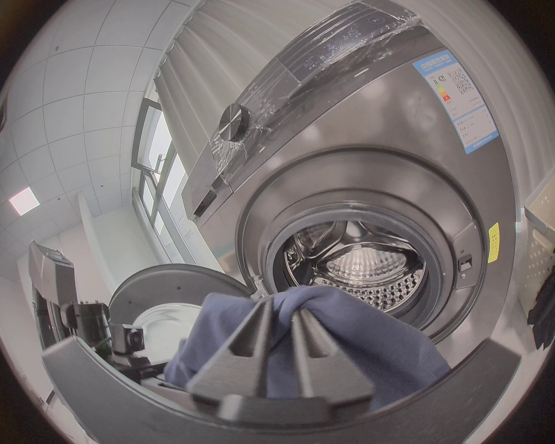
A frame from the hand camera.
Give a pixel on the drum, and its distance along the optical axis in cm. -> (359, 266), 51.0 centimeters
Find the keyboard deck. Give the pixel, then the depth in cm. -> I can't find the keyboard deck in this picture.
